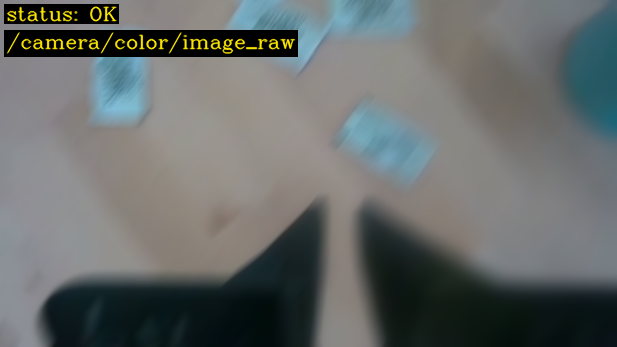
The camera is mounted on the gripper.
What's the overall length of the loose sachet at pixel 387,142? 6.1 centimetres or so.
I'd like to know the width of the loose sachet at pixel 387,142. About 3.5 centimetres across.
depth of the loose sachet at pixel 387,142 Somewhere near 21.1 centimetres.
